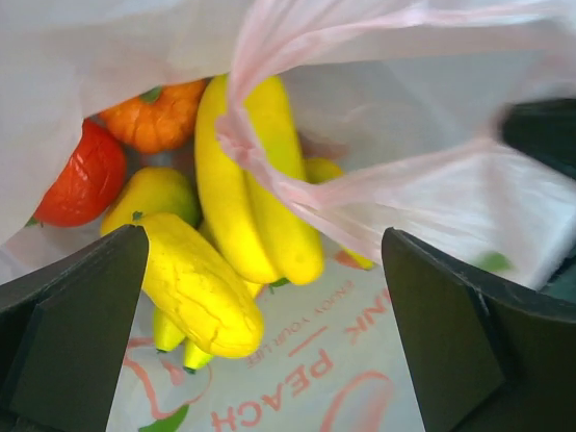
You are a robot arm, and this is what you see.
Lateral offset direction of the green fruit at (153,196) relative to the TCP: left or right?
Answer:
Left
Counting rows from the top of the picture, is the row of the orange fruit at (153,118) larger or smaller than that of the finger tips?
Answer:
Smaller
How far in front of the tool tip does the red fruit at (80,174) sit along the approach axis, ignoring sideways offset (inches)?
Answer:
3.9 inches
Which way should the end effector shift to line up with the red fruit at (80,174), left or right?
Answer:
Left
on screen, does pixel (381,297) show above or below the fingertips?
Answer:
Below
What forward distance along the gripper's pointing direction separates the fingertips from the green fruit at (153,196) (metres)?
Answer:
0.090 metres
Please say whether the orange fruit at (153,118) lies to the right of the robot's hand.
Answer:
No
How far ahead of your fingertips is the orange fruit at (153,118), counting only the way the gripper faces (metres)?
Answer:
0.134 metres
